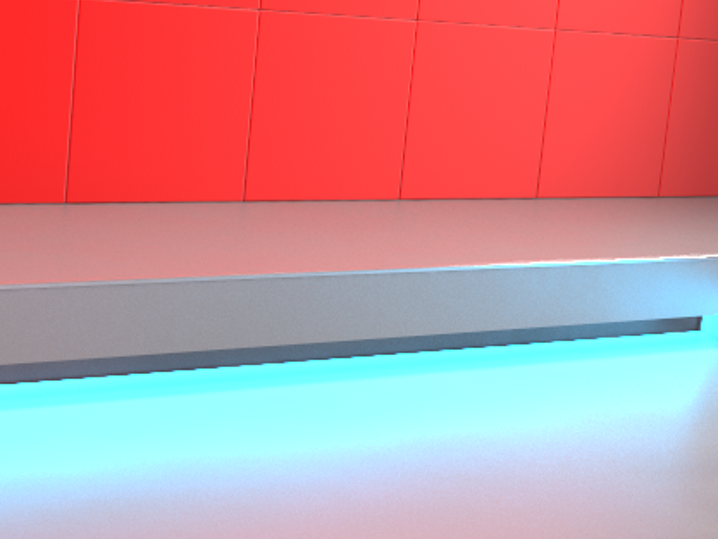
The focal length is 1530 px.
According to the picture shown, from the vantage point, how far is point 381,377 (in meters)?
3.37

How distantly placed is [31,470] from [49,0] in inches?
54.5

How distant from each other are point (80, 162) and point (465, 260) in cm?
98

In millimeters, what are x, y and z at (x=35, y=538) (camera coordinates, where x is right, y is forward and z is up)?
(-485, 2302, -401)

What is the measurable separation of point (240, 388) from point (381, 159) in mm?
1186

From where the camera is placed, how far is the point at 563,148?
4550 mm

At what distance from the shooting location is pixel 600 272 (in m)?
3.63

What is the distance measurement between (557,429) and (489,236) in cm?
80

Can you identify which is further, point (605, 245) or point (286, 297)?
point (605, 245)

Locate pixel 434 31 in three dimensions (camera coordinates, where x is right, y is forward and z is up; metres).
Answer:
(0.21, 4.19, 0.66)

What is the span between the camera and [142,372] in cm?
322

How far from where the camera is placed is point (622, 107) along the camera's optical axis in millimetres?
4648

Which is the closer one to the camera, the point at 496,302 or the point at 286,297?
the point at 286,297

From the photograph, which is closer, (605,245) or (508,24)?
(605,245)

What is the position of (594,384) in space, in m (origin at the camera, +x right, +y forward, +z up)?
(0.53, 3.49, -0.26)

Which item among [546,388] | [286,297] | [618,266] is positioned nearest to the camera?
[286,297]

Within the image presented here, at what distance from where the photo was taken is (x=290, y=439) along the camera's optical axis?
2882 mm

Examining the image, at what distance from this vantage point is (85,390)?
3.06 metres

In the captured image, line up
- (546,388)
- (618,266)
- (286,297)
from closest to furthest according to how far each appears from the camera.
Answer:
(286,297)
(546,388)
(618,266)

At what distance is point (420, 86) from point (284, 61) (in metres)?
0.45

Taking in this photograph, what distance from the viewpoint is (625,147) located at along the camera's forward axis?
15.4 feet

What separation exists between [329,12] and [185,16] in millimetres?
430

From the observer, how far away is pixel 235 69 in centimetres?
387
